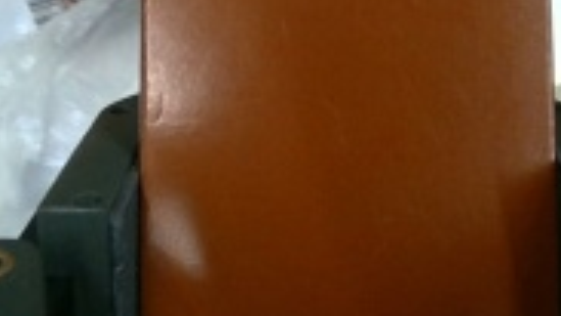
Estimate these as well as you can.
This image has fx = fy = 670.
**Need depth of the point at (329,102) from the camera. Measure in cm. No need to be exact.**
8 cm

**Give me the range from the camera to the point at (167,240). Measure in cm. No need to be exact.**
8 cm

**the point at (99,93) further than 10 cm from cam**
yep

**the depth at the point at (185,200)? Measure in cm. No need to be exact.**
8 cm

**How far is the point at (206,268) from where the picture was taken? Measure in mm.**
79 mm

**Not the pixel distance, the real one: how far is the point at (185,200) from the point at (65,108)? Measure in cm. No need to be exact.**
16 cm

